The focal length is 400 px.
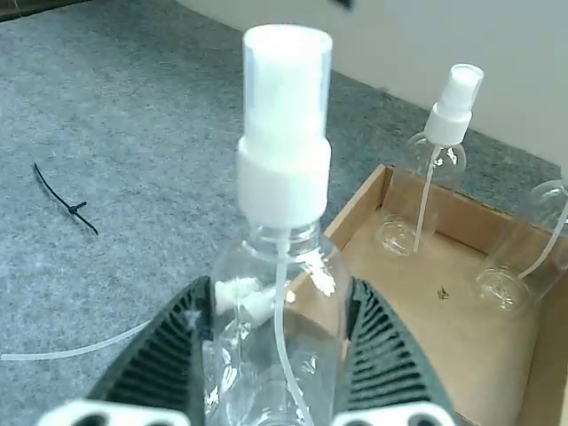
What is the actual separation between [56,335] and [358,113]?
0.35 m

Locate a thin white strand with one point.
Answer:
(70, 351)

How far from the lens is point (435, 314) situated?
10.62 inches

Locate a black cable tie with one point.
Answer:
[67,206]

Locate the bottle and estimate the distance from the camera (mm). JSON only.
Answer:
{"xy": [293, 265], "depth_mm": 101}

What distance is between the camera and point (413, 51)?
0.44 meters

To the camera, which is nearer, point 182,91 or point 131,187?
point 131,187

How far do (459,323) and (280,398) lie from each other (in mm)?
187

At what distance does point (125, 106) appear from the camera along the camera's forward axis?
1.360 ft

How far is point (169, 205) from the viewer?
0.32 meters

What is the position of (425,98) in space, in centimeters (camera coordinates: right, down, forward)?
(15.0, -13.0, 45.7)

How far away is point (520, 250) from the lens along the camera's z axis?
25.3cm

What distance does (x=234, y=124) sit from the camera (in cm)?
40.8

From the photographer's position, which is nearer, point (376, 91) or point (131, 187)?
point (131, 187)

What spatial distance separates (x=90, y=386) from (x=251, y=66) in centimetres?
21.6

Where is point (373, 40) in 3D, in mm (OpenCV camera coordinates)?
(91, -199, 461)

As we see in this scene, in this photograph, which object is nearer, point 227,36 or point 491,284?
point 491,284

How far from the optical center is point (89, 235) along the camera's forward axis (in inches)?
11.55

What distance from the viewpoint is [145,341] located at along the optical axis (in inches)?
3.56

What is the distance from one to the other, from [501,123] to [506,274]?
21.2cm
